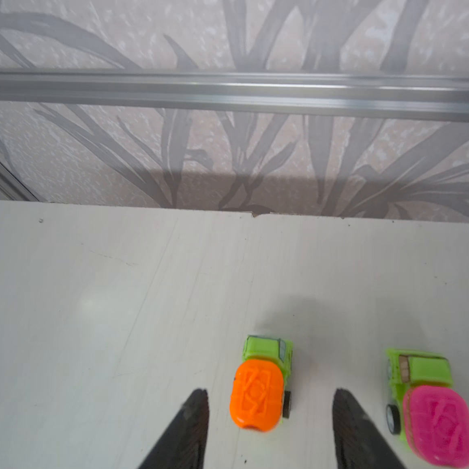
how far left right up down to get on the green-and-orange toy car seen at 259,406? left 0.2 cm / down 3.4 cm
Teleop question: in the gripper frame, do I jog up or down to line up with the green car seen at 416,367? down
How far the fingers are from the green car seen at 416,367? ~8.7 cm
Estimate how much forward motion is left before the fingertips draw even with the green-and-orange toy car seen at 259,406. ~2.2 cm
